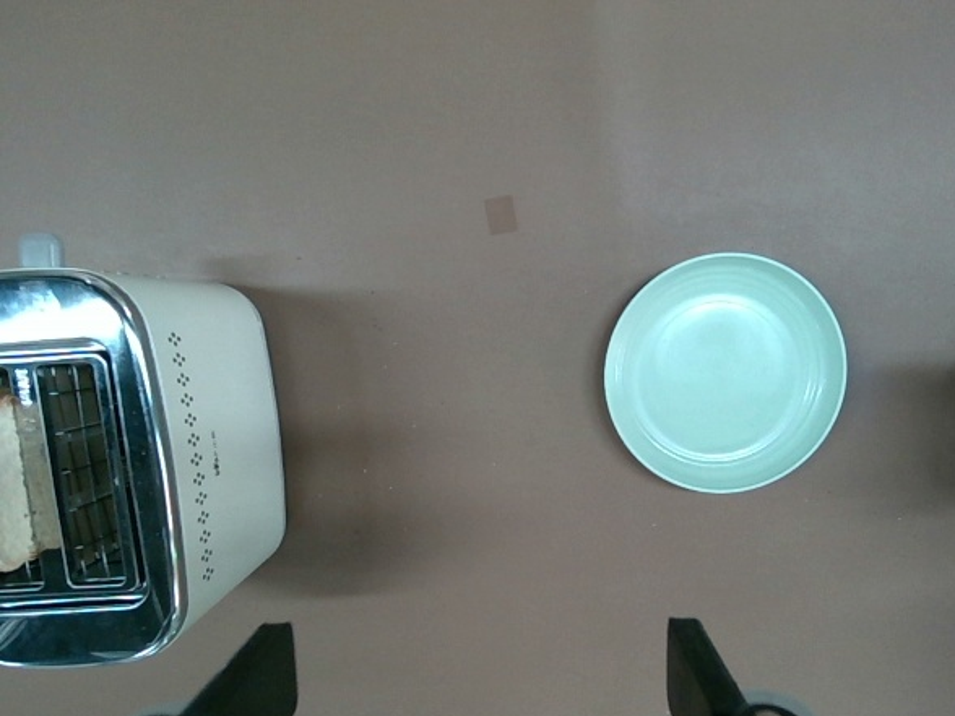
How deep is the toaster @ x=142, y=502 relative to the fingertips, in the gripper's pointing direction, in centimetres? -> 21.2
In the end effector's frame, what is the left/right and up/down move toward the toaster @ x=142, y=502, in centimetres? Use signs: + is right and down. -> (-22.2, 2.1)
